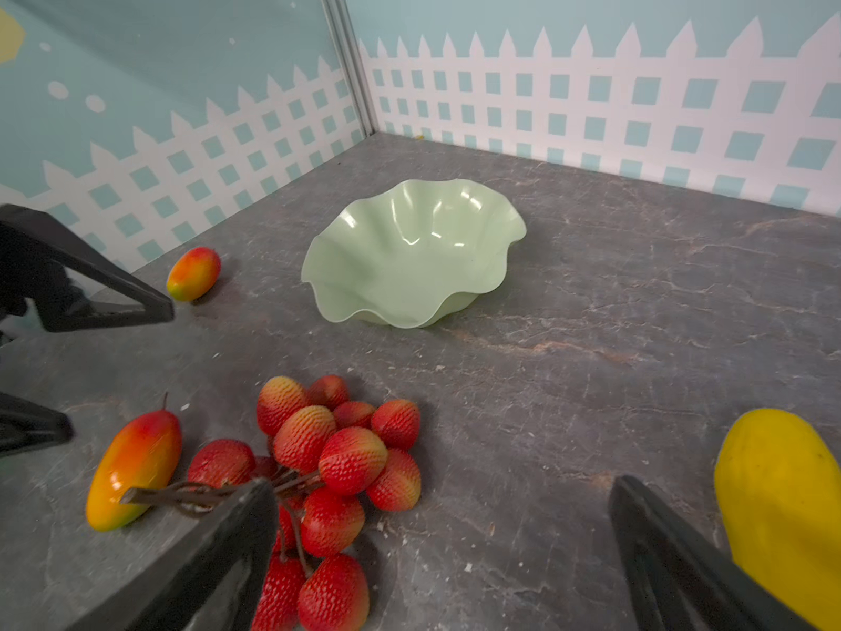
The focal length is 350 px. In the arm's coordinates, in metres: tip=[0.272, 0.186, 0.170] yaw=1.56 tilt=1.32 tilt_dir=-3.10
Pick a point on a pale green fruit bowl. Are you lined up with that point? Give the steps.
Pale green fruit bowl: pixel (404, 259)
Spot straight below the gripper: (487, 621)
Gap right in the picture ≈ -0.069 m
Gap up in the picture ≈ 0.321 m
Picture right, in the arm's axes = (cos(yaw), sin(yaw)) = (cos(1.56), sin(1.56)) = (0.011, 1.000)
Picture up, in the arm's axes = (-sin(yaw), cos(yaw)) = (-1.000, 0.011)
Move = gap right × picture right + gap up × picture up = -0.069 × (0.011, 1.000) + 0.321 × (-1.000, 0.011) = (-0.322, -0.065) m
Target = tip + move = (0.272, 0.186) + (-0.322, -0.065) = (-0.050, 0.121) m
Length of the move = √((-0.322)² + (-0.065)²) = 0.328 m
Lined up (within 0.02 m)? 0.328 ≥ 0.02, so no
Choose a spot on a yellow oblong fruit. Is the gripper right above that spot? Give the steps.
Yellow oblong fruit: pixel (789, 516)
Spot straight below the gripper: (487, 621)
Gap right in the picture ≈ 0.154 m
Gap up in the picture ≈ 0.026 m
Picture right, in the arm's axes = (cos(yaw), sin(yaw)) = (cos(1.56), sin(1.56)) = (0.011, 1.000)
Picture up, in the arm's axes = (-sin(yaw), cos(yaw)) = (-1.000, 0.011)
Move = gap right × picture right + gap up × picture up = 0.154 × (0.011, 1.000) + 0.026 × (-1.000, 0.011) = (-0.024, 0.154) m
Target = tip + move = (0.272, 0.186) + (-0.024, 0.154) = (0.248, 0.340) m
Length of the move = √((-0.024)² + 0.154²) = 0.156 m
Lined up (within 0.02 m)? 0.156 ≥ 0.02, so no
